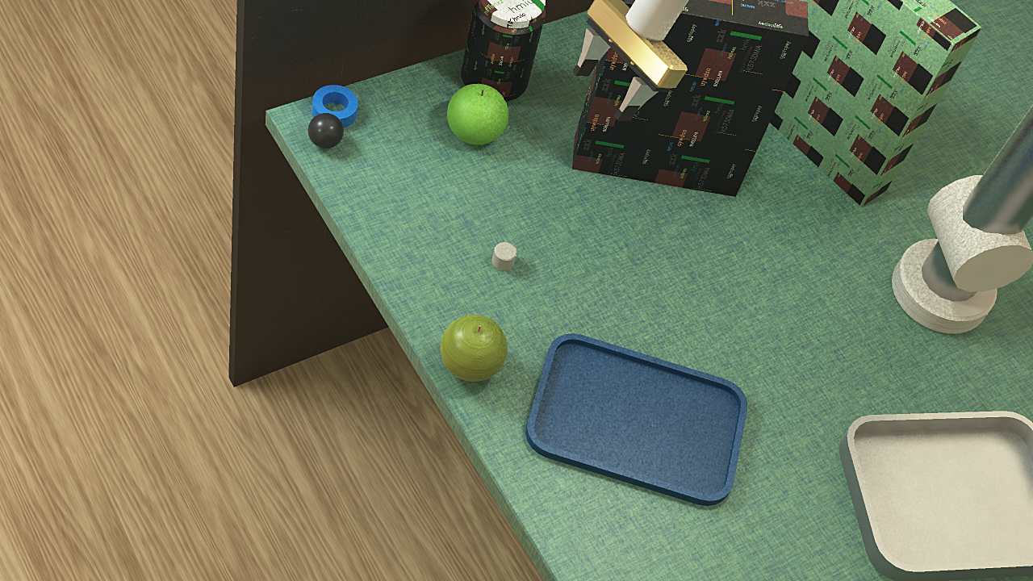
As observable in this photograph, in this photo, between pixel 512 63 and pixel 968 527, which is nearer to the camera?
pixel 968 527

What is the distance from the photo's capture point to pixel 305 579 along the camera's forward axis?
7.479 ft

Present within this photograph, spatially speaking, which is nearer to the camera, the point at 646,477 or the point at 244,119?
the point at 646,477

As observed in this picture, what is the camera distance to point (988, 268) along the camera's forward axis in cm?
173.0

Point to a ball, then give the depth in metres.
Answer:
(325, 131), 1.798 metres

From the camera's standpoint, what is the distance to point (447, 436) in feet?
8.07

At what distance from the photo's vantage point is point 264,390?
8.048 ft

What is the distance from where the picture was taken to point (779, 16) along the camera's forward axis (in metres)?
1.67

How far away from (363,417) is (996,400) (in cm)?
105.8

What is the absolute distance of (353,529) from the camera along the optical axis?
2.34 meters

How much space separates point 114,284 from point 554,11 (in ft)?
3.02

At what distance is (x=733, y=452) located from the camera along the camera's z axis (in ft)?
5.46

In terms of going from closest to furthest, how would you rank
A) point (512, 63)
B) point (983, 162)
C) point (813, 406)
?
point (813, 406)
point (512, 63)
point (983, 162)

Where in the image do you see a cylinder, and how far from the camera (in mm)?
(503, 256), 1754 mm

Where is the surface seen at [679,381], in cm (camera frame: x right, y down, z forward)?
(18.5, 10.3, 171.9)

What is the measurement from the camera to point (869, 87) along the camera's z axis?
181.2 centimetres

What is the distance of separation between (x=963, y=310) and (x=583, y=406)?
0.49m

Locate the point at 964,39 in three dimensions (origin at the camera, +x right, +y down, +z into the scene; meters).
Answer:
(0.502, -0.281, 1.694)

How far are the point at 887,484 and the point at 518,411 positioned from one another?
419 millimetres
